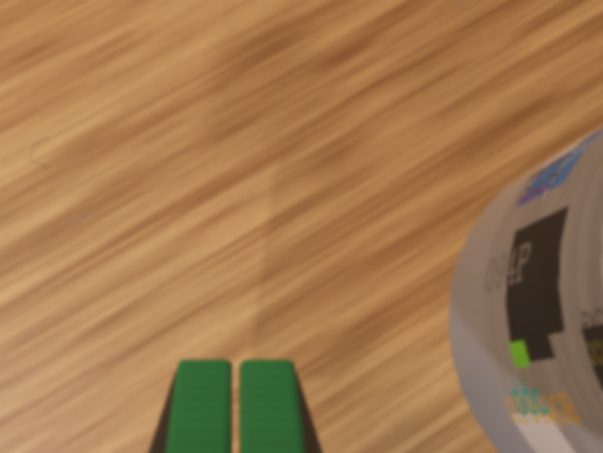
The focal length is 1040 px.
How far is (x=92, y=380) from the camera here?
0.146m

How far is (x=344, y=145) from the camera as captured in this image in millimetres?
159

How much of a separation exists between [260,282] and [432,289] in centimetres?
2.6

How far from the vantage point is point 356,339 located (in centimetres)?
15.3

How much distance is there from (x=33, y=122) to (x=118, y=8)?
0.073ft

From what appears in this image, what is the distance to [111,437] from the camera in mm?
145

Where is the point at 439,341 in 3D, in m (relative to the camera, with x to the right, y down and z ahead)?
(0.020, 0.017, 0.156)

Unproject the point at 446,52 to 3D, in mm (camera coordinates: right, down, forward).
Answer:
(23, -28, 165)

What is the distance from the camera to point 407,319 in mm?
155

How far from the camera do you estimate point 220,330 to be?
150 millimetres

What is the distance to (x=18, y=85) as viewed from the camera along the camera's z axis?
15.2cm

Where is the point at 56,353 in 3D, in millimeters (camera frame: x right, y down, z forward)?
(-35, 18, 145)

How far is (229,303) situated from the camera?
0.151 m

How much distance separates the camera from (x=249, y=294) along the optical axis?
15.2cm
